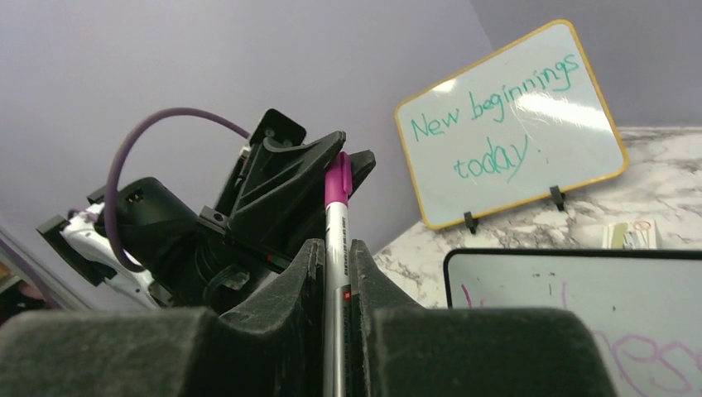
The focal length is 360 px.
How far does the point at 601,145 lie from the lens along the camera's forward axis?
549mm

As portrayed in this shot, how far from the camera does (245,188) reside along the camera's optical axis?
0.229 meters

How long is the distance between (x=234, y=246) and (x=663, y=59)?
2.272 feet

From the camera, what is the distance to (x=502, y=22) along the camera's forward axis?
0.768 metres

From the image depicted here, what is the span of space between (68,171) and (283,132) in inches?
22.09

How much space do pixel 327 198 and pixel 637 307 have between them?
21.2cm

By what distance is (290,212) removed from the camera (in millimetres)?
201

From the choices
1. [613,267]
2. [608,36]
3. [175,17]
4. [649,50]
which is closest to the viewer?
[613,267]

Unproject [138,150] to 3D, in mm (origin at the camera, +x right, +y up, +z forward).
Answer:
(-398, 95, 662)

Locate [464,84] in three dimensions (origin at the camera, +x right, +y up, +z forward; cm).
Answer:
(21.2, 22.2, 68.2)

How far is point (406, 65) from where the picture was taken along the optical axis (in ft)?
2.574

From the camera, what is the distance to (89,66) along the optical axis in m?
0.619

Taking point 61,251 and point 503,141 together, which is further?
point 503,141

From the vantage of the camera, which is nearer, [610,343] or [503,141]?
[610,343]

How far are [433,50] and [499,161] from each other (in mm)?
315

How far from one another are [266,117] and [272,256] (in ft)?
0.456

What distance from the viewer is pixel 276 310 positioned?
0.082 meters

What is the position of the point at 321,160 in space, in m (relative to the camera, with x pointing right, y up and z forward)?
(-0.016, 0.021, 0.180)

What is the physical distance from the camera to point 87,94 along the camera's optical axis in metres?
0.627

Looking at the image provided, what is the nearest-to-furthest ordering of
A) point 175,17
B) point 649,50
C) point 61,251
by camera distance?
point 61,251
point 649,50
point 175,17

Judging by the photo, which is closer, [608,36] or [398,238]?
[608,36]

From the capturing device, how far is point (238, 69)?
690 millimetres

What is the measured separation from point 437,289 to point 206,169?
48.8 centimetres
